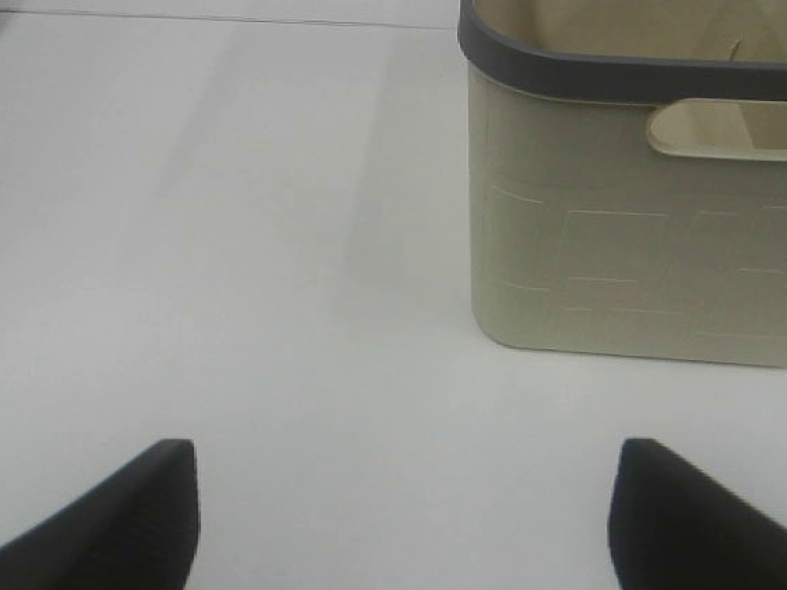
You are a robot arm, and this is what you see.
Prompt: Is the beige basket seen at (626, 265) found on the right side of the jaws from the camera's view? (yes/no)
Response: yes

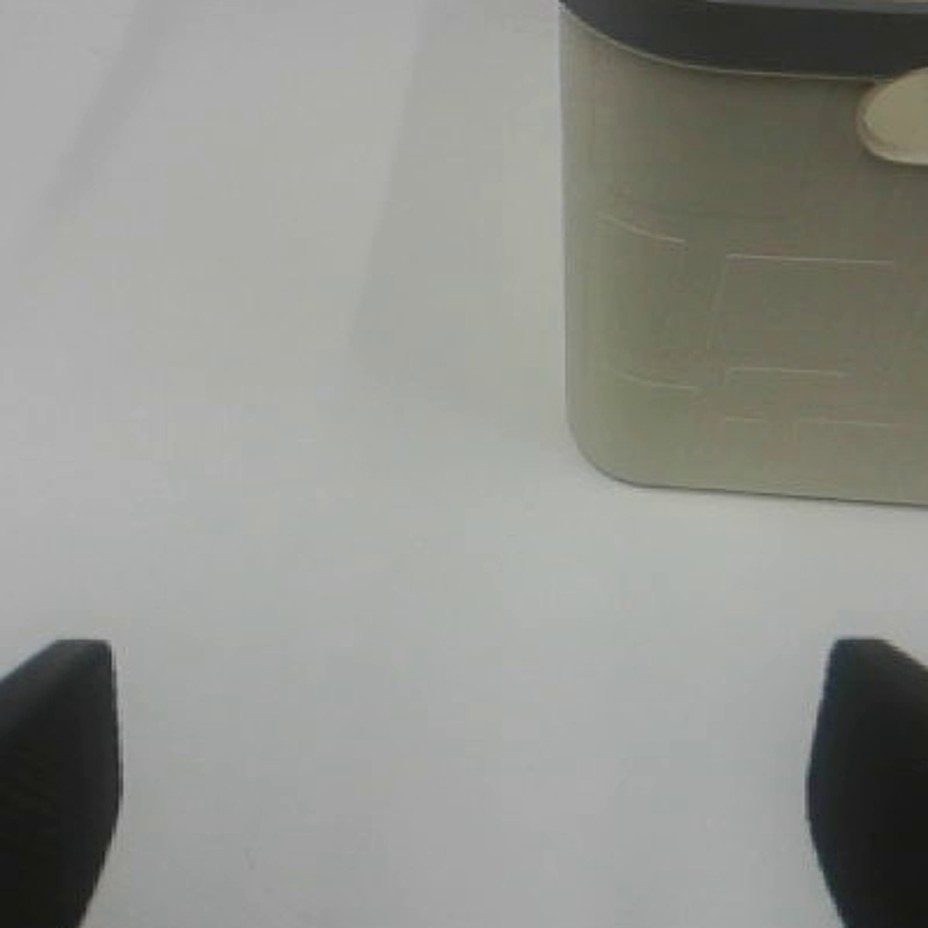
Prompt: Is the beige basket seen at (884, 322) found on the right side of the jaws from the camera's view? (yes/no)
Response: yes

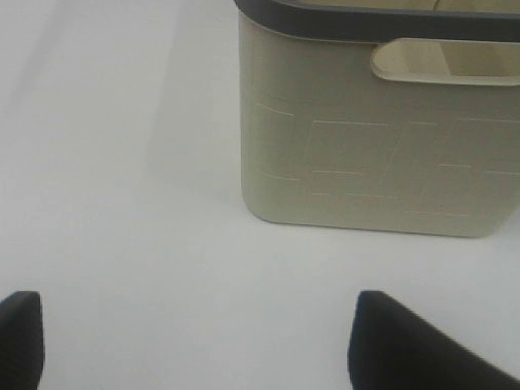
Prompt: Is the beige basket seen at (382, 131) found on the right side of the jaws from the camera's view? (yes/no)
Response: yes

